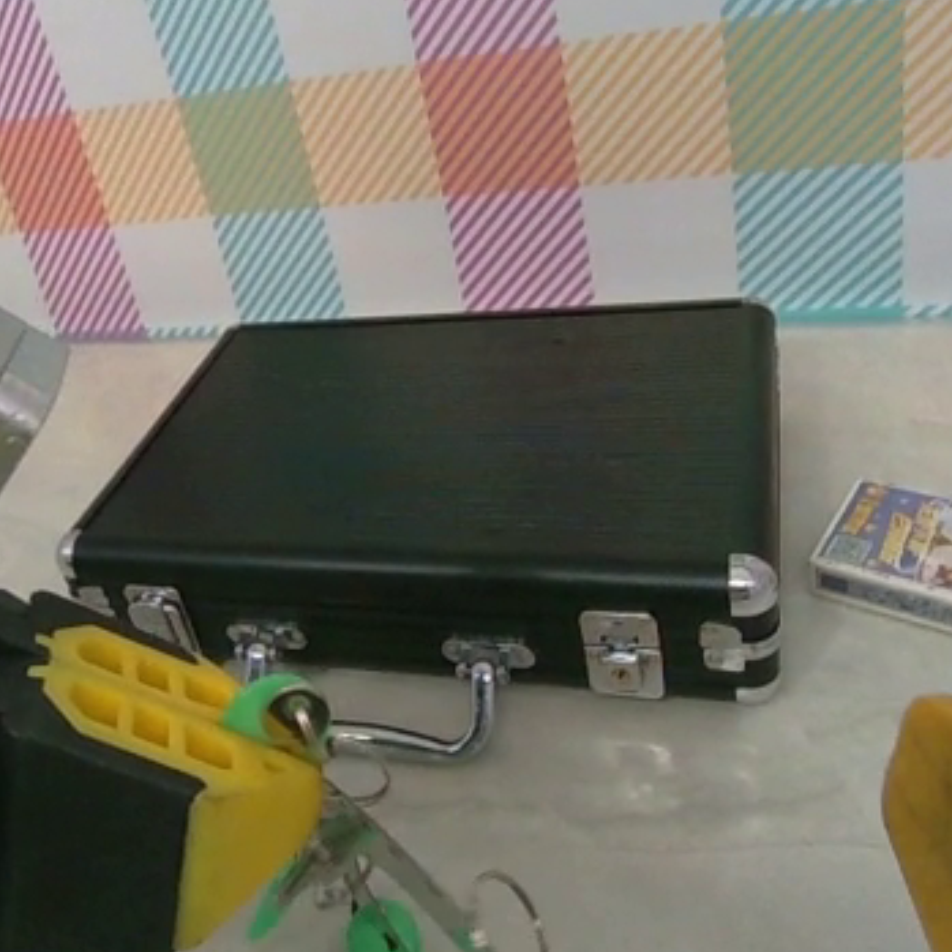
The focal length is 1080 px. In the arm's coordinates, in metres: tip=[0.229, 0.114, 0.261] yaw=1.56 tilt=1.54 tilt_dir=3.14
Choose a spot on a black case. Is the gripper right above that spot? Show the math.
Black case: pixel (541, 484)
Spot straight below the gripper: below the image
Gap right in the image ≈ 0.039 m
Gap up in the image ≈ 0.293 m
Image right, in the arm's axes = (cos(yaw), sin(yaw)) = (cos(1.56), sin(1.56)) = (0.011, 1.000)
Image up, in the arm's axes = (-sin(yaw), cos(yaw)) = (-1.000, 0.011)
Move = gap right · image right + gap up · image up = 0.039 · (0.011, 1.000) + 0.293 · (-1.000, 0.011) = (-0.293, 0.042) m
Target = tip + move = (0.229, 0.114) + (-0.293, 0.042) = (-0.064, 0.156) m
Distance to move = √((-0.293)² + 0.042²) = 0.296 m
Lined up (within 0.02 m)? 0.296 ≥ 0.02, so no
